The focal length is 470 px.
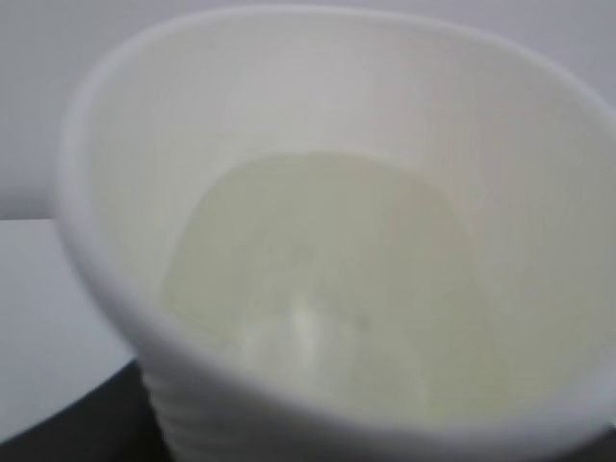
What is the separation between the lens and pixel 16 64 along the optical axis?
9.55 inches

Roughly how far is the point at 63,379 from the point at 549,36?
0.299m

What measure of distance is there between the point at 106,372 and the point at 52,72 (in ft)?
0.512

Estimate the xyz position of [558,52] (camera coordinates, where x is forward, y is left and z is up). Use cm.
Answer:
(27.8, -14.6, 9.5)

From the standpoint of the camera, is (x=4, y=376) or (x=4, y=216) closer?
(x=4, y=376)

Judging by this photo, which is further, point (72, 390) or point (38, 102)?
point (38, 102)

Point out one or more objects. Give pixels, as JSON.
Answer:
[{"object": "cup", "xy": [327, 251]}]

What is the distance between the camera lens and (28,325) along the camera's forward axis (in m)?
0.211

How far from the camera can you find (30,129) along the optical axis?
26.5cm

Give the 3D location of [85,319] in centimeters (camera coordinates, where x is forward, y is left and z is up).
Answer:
(21.7, 10.1, -4.7)

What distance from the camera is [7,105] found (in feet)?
0.836

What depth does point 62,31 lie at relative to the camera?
0.236 meters

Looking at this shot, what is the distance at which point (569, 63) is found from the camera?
28.4cm

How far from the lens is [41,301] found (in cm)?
22.3

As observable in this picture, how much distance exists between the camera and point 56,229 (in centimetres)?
26.9

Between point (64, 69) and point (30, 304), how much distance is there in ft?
0.393

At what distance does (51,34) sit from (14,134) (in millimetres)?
65

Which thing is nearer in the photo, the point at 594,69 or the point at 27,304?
the point at 27,304
